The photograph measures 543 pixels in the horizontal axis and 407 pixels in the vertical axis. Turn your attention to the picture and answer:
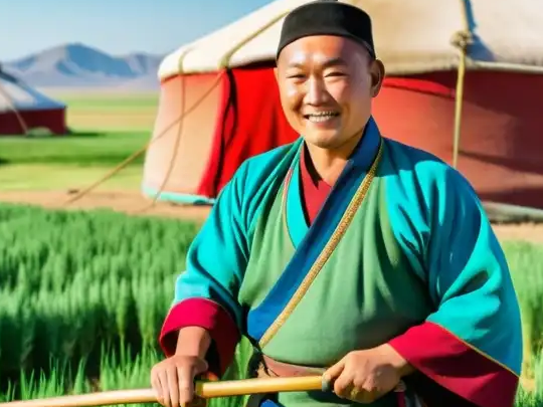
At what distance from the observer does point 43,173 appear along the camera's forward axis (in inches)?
584

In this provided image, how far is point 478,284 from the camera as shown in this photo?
1696 mm

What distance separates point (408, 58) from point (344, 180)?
6.99 metres

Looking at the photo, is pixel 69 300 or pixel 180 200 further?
pixel 180 200

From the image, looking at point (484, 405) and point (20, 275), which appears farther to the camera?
point (20, 275)

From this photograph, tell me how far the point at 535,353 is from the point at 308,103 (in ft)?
8.55

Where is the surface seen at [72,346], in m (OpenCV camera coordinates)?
(-0.78, 0.56, 3.72)

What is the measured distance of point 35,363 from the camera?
3.69 metres

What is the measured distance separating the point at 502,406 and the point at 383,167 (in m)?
0.47

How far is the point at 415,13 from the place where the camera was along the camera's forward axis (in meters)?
8.96

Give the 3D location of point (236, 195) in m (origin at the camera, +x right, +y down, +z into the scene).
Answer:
(-0.07, -0.02, 1.89)

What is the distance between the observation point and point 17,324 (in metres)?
3.55

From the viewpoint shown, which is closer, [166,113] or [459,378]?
[459,378]

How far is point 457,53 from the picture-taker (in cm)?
849

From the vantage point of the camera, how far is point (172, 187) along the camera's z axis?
1021 centimetres

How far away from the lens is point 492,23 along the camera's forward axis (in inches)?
350

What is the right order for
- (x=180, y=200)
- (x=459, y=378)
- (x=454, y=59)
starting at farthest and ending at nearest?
(x=180, y=200) → (x=454, y=59) → (x=459, y=378)

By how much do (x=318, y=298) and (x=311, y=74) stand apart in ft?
1.35

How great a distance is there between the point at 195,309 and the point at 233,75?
762 cm

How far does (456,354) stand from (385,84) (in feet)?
24.0

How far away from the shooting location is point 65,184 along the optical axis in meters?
13.1

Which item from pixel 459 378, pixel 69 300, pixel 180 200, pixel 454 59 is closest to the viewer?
pixel 459 378

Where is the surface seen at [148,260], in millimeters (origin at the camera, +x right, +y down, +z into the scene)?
(-651, 303, 5007)
